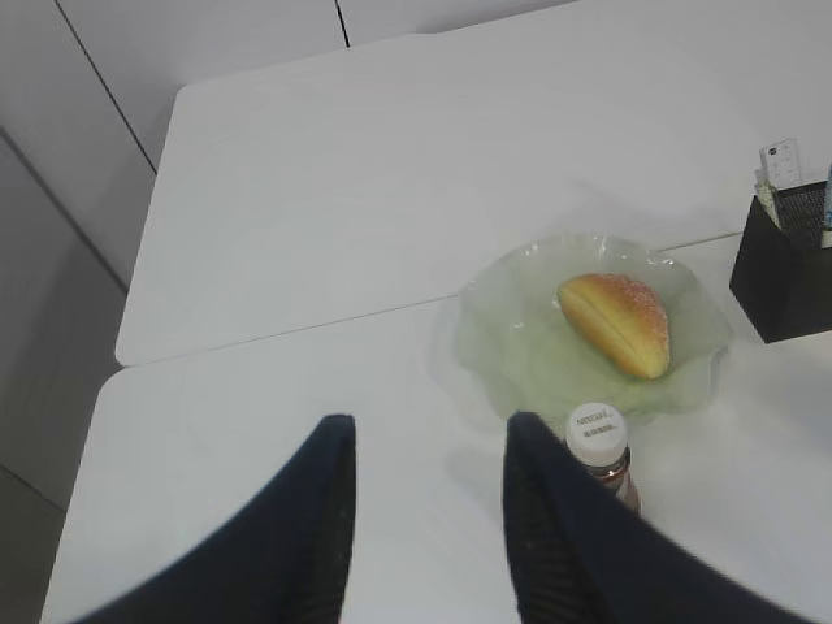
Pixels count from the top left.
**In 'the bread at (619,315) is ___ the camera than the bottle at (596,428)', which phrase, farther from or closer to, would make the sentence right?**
Farther from

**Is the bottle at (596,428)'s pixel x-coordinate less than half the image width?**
No

